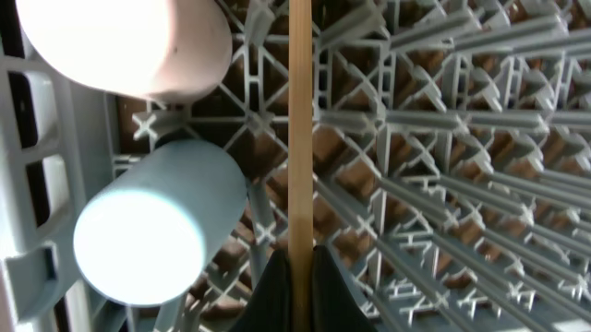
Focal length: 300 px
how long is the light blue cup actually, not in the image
Around 0.101 meters, longest side.
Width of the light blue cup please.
About 0.055 meters, judging by the image.
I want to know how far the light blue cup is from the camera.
0.124 meters, roughly.
